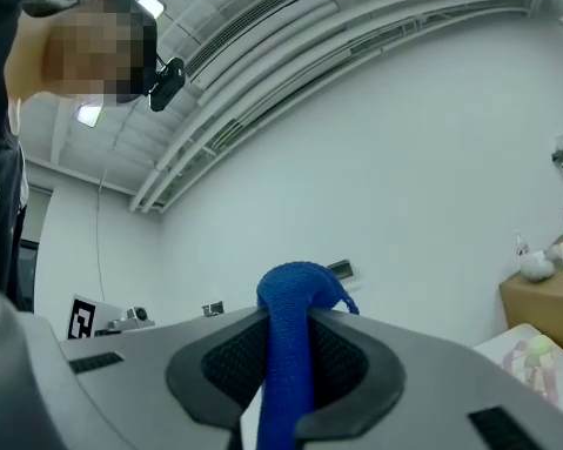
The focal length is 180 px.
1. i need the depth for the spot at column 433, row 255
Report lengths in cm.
Approximately 74.4 cm
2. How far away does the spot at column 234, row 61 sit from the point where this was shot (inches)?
Approximately 43.6 in
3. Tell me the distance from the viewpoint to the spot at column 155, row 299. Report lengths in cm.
Approximately 195.8 cm
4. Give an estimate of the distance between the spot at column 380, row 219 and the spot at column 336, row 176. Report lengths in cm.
Approximately 40.6 cm
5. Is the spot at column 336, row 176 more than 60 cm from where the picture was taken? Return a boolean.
True
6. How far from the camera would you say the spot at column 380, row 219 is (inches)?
Approximately 36.9 in
